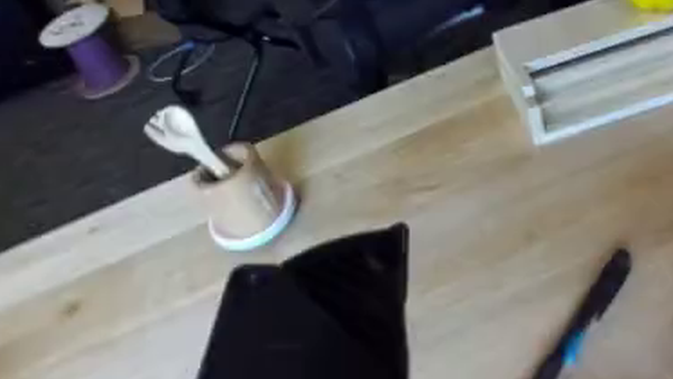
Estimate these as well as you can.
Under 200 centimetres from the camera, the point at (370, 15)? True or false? True
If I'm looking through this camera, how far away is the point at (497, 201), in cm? 50.3
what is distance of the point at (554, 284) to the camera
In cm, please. 43.4
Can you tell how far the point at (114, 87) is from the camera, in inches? 96.0
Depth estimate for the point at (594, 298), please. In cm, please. 40.9
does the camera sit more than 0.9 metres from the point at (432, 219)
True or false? False
